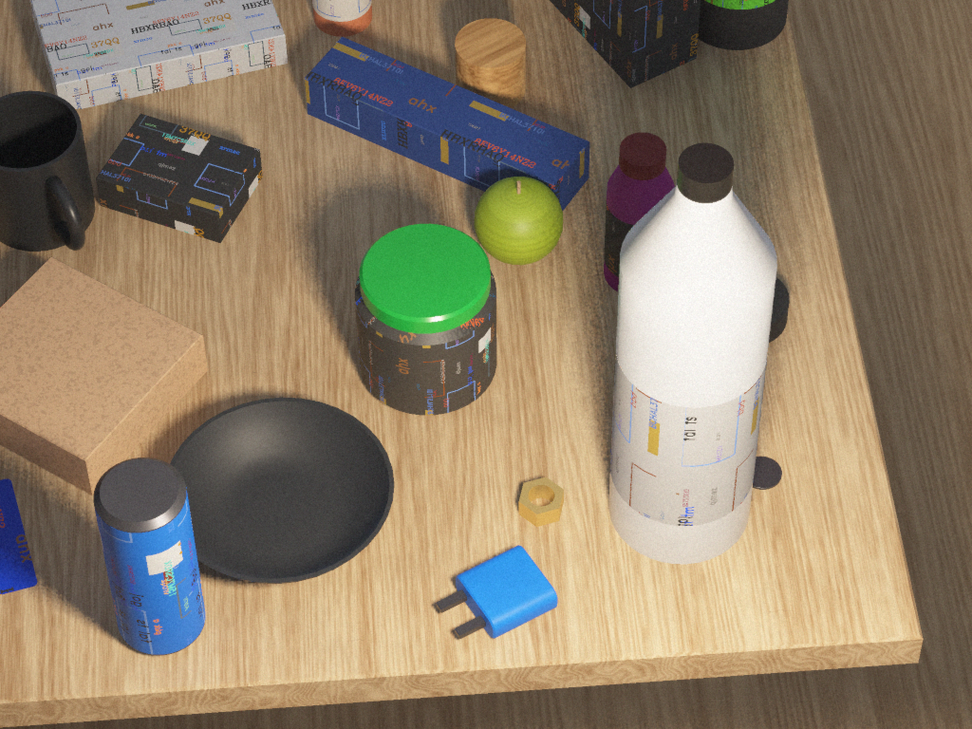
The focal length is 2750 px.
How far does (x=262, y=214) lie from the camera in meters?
1.879

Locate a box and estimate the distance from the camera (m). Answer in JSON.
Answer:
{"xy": [87, 372], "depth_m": 1.744}

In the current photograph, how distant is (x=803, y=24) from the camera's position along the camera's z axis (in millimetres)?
2985

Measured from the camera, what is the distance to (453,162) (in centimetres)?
188.6

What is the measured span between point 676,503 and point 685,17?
1.428 feet

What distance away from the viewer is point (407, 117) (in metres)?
1.884

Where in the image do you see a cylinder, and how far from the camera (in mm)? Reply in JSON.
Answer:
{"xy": [492, 60], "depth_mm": 1909}

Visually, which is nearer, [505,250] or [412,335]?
[412,335]

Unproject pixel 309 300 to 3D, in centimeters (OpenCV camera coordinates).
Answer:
(-11.7, -4.3, 183.0)

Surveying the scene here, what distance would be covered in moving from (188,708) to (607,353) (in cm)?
36.5

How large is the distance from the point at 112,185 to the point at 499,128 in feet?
0.871

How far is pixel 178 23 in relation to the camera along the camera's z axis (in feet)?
6.421

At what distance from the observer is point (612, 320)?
1.817 m

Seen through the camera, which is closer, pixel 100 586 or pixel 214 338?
pixel 100 586

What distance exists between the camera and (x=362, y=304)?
1.723 m

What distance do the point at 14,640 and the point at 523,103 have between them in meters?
0.548

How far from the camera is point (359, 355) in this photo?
5.816 ft

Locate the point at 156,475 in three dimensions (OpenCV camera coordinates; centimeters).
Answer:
(-18.8, 6.3, 157.1)

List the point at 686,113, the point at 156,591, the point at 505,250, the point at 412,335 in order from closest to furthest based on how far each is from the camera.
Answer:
the point at 156,591, the point at 412,335, the point at 505,250, the point at 686,113
